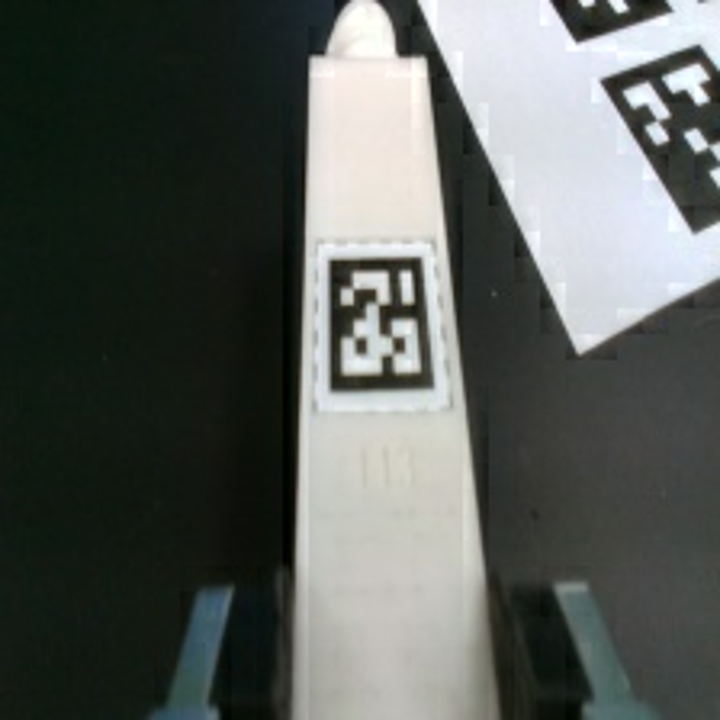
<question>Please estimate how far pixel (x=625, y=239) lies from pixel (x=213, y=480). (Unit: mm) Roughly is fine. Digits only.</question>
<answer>127</answer>
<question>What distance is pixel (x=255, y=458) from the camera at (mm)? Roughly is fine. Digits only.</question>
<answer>125</answer>
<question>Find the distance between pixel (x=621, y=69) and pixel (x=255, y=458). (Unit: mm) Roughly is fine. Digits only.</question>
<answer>159</answer>
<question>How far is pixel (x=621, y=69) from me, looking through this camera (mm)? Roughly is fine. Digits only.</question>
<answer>192</answer>
